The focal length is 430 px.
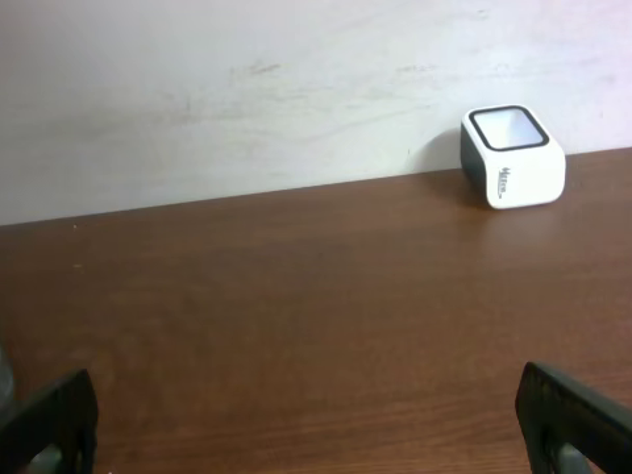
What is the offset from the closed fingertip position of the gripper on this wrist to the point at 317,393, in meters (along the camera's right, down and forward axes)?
(0.004, 0.078, 0.211)

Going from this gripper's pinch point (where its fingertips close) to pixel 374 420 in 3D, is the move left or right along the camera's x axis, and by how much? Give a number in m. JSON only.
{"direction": "right", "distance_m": 0.041}

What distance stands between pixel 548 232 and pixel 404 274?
0.547ft

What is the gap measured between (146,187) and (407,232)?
391 mm

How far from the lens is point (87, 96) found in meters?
0.56

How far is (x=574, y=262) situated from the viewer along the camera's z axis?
1.314 ft

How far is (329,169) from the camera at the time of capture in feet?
2.04

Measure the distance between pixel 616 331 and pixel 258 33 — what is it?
1.603 feet

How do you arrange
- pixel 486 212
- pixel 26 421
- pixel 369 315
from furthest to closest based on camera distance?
pixel 486 212 > pixel 369 315 > pixel 26 421

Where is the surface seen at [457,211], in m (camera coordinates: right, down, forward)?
(0.169, -0.031, 0.514)

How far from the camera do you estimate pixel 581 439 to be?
0.07m

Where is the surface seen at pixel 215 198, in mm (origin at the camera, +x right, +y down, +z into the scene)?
(-151, -58, 638)

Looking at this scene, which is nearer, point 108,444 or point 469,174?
point 108,444

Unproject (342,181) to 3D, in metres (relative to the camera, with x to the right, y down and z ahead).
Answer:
(0.039, -0.082, 0.632)

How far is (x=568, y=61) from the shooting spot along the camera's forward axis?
55.7 centimetres

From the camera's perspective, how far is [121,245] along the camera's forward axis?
0.54m

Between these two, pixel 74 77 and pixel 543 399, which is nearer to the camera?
pixel 543 399

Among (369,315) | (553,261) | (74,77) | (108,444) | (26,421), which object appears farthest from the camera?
(74,77)

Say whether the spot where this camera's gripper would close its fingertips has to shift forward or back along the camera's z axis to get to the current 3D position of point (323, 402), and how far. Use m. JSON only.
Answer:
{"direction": "forward", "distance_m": 0.202}

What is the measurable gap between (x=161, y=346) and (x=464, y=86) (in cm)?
48.8

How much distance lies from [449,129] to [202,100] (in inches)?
13.47

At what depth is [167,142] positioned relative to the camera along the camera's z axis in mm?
599

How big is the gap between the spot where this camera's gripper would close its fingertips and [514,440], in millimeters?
221

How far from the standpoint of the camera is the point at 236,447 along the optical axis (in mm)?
275

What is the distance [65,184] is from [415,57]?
531 mm

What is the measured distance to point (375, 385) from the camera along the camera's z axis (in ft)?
1.00

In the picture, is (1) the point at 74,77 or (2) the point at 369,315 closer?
(2) the point at 369,315
